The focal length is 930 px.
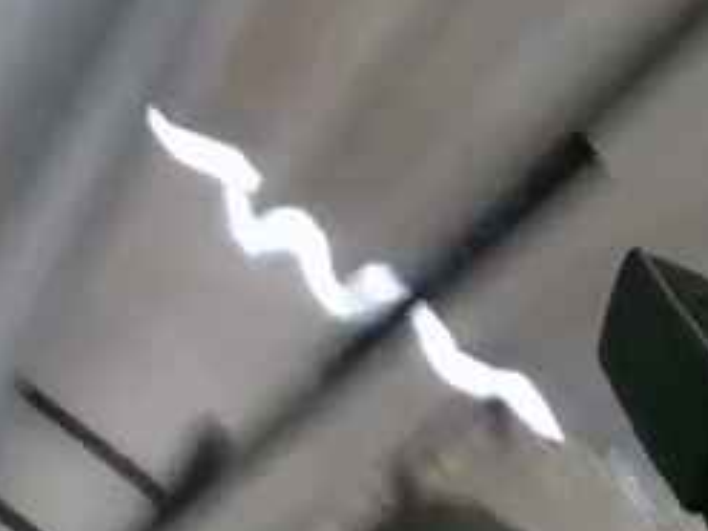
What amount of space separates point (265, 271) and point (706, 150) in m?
0.60

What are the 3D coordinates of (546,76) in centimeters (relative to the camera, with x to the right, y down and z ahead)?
(22.3, -22.7, 118.1)

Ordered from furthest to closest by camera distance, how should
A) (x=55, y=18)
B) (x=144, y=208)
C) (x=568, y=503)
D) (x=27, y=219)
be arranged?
(x=144, y=208), (x=568, y=503), (x=27, y=219), (x=55, y=18)

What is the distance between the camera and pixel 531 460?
2.982ft

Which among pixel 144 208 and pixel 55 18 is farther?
pixel 144 208

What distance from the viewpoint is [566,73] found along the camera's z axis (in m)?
1.17

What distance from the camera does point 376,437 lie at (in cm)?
134.8

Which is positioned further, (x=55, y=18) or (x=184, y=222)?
(x=184, y=222)

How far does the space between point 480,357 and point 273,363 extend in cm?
35.9

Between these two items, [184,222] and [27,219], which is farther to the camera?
[184,222]

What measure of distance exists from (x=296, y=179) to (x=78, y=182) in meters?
0.93

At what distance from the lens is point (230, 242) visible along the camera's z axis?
4.570 feet

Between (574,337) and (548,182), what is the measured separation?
2.915 ft

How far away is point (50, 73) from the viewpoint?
0.48 metres

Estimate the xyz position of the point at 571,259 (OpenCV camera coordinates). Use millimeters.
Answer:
(289, -6, 1339)

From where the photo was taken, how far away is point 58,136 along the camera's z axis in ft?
1.64

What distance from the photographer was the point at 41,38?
1.557 feet

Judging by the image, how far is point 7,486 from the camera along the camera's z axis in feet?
3.31

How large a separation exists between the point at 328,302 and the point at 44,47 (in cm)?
97.2

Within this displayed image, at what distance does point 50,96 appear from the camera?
492mm

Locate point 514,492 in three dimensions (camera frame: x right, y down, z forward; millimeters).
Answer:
(155, 225, 952)

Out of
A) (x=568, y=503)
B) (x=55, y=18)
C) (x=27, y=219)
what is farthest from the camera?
(x=568, y=503)

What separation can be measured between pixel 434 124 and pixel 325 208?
0.781 feet
